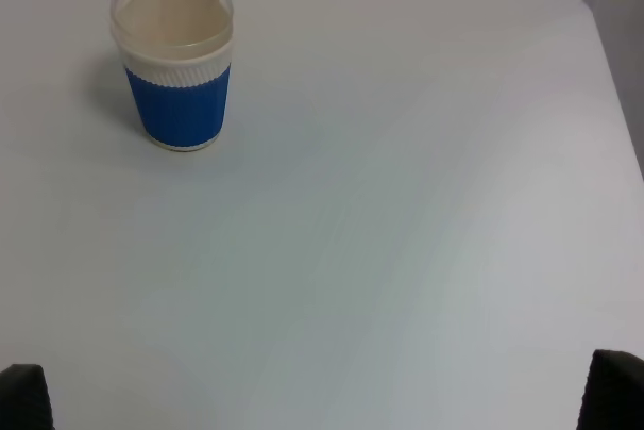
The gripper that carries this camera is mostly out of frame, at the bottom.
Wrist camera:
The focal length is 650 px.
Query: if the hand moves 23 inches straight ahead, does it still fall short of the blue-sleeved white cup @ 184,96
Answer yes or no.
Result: No.
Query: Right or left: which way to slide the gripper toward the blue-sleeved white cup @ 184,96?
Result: left
